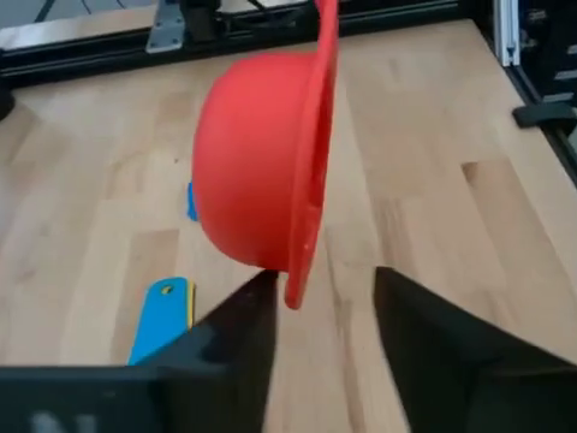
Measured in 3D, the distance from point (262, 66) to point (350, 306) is 24.6 centimetres.
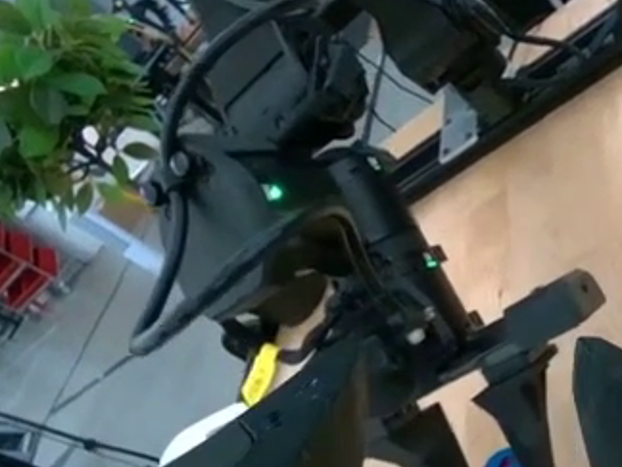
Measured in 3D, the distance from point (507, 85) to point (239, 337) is 43.2 centimetres.
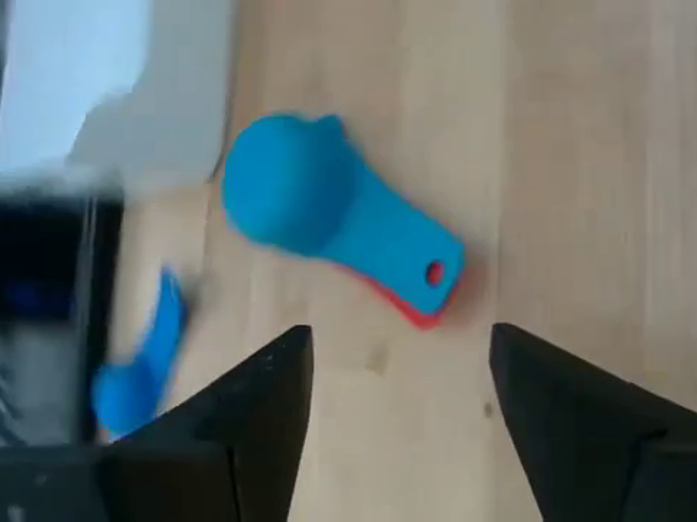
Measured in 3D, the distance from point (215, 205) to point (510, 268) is 19.0 centimetres.
